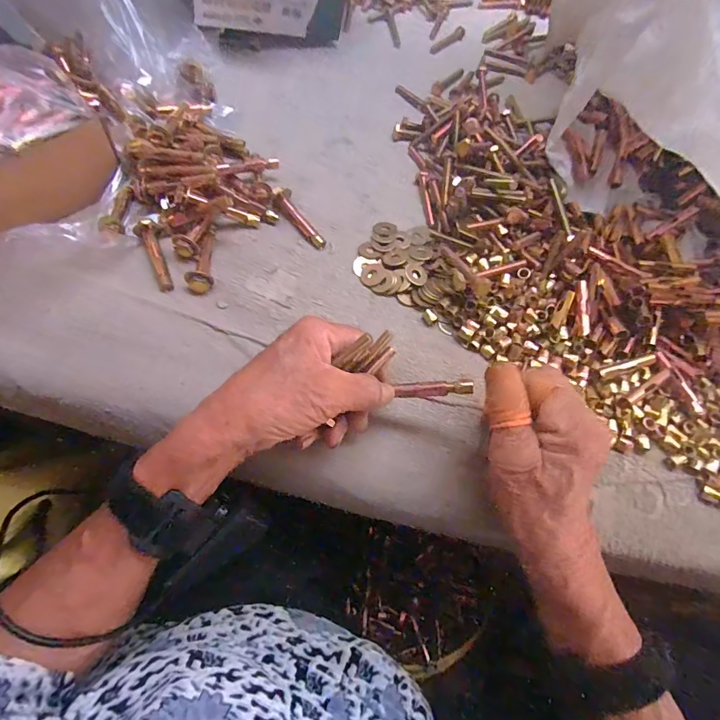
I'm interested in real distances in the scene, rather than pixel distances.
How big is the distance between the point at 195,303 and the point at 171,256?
43mm

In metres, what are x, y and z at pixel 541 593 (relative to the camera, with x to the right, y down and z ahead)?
(0.101, 0.131, 0.236)

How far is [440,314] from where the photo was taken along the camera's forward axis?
0.342 metres

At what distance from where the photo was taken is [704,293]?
329 millimetres

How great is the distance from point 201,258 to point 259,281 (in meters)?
0.047

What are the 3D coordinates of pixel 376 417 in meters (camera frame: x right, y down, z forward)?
(0.012, 0.040, 0.296)

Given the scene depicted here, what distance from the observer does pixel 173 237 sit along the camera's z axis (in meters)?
0.332

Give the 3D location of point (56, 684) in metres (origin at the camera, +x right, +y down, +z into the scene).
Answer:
(-0.151, 0.162, 0.211)

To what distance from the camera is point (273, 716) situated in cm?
21.5

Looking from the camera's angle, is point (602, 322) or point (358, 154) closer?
point (602, 322)

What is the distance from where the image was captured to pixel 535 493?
0.228m

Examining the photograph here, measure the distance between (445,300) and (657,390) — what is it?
17.3 cm

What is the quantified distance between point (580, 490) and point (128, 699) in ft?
0.835

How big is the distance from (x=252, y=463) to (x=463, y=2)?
26.03 inches

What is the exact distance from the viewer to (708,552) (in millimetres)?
288

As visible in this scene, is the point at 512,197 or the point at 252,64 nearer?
the point at 512,197

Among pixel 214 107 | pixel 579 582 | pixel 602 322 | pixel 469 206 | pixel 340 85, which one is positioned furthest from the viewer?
pixel 340 85

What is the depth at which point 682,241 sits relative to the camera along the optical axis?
382 mm

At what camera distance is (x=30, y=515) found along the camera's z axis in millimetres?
395

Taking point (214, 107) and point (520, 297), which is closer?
point (520, 297)

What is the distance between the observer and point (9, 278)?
29.1 centimetres

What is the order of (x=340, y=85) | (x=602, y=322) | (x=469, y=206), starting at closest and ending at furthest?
1. (x=602, y=322)
2. (x=469, y=206)
3. (x=340, y=85)

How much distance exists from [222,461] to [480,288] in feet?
0.765
